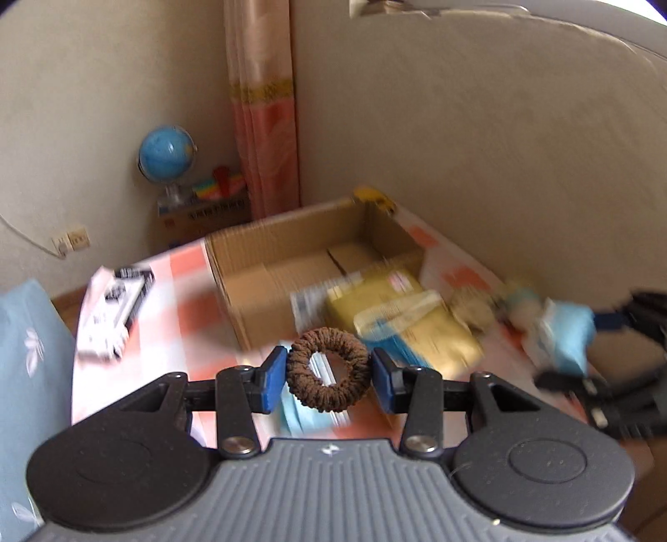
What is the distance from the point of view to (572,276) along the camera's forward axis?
298 mm

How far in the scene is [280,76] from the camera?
0.71 meters

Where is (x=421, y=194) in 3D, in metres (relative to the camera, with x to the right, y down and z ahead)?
(0.158, -0.148, 0.507)

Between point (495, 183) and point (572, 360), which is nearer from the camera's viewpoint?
point (572, 360)

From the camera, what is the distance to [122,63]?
709mm

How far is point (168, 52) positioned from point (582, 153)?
4.024 feet

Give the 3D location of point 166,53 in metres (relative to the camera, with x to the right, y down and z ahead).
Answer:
(-0.589, -0.819, 0.779)

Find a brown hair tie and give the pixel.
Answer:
[328,375]

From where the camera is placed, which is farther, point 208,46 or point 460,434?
point 208,46

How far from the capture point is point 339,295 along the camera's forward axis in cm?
29.7

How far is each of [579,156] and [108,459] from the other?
16.38 inches

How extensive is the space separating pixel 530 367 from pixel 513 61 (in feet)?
1.20

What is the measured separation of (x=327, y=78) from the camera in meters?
0.62

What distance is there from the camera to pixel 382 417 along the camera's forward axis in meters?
0.26

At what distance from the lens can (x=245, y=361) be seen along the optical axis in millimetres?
309

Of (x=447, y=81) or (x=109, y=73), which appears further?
(x=109, y=73)

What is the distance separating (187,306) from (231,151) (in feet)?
3.24

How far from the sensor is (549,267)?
328 mm
